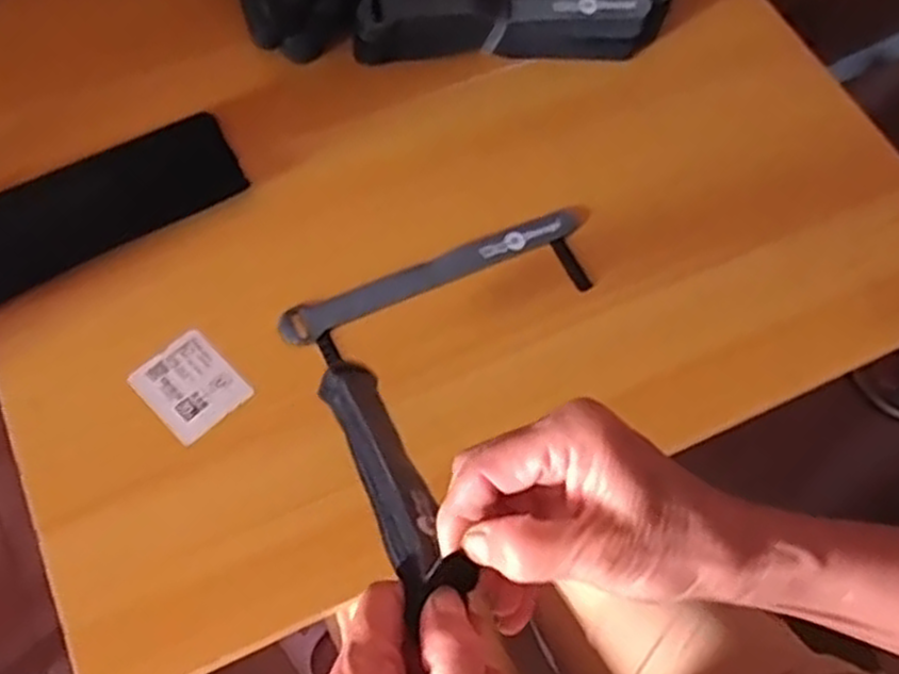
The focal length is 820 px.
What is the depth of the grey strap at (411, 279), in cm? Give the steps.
Edges: (280, 333), (581, 221)
Actual span ~ 20.1 cm
Apparent span = sqrt((581 - 280)**2 + (333 - 221)**2) = 321 px
Distance = focal length * actual span / apparent span = 820 * 20.1 / 321 = 51.3 cm
